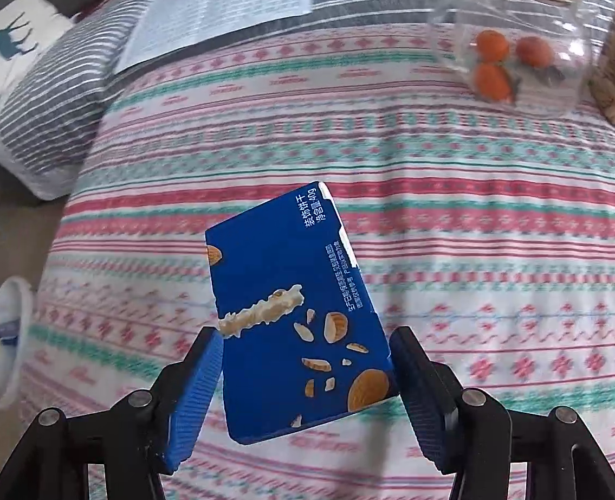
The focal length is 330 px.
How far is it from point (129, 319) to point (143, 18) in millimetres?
471

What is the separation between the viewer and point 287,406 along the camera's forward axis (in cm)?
9.8

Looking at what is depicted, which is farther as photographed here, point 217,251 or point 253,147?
point 253,147

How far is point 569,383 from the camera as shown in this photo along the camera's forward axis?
0.145 m

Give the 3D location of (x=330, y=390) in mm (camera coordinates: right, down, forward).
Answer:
(7, 44, 98)

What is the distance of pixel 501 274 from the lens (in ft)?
0.607

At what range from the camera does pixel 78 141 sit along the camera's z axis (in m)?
0.530

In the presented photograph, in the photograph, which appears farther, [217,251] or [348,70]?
[348,70]

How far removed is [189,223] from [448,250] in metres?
0.199

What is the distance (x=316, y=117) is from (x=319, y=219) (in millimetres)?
183

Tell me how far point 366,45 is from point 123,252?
0.314 metres

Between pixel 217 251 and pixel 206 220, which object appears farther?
pixel 206 220

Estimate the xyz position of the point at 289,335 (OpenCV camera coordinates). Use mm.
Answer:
(-6, 29, 109)

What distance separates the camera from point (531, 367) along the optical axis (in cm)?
15.8

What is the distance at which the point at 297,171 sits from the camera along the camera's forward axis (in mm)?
259

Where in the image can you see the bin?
(7, 344)

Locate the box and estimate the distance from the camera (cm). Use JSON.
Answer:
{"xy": [299, 316], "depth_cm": 11.1}

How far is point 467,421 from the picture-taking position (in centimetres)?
6.5

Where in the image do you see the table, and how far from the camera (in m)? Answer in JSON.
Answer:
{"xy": [494, 246], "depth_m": 0.194}

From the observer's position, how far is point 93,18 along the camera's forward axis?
53.6 centimetres
